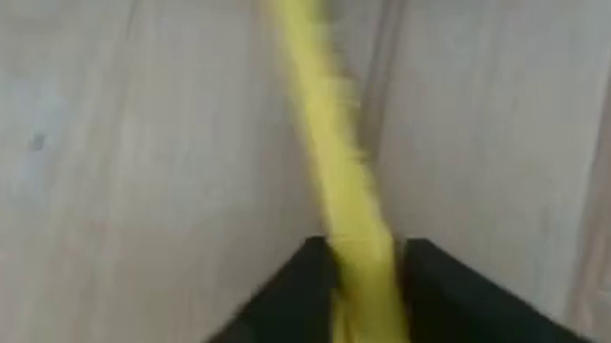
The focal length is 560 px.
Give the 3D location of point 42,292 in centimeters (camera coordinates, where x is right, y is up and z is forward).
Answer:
(-4.9, -2.2, 10.3)

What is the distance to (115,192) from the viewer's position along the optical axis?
10.0cm

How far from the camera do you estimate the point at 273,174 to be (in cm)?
9.9

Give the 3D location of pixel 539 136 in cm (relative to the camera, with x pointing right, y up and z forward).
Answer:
(4.1, 0.6, 9.6)

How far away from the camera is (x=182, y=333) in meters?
0.103

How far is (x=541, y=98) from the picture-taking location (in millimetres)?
95

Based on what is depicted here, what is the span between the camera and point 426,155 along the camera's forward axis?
97mm

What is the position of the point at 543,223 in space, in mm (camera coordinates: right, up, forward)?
(42, -9, 98)

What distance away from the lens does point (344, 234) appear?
0.319 ft

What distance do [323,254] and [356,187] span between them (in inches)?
0.51

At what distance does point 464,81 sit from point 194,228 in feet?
0.177

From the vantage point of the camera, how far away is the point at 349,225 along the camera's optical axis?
97mm

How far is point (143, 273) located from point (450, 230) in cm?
5.6

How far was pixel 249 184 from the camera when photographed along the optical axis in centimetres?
9.9

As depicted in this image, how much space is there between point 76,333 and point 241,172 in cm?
4.4

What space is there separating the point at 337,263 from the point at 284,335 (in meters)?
0.031

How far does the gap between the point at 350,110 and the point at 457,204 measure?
2.5 centimetres

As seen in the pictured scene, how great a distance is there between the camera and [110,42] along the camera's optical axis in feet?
0.315
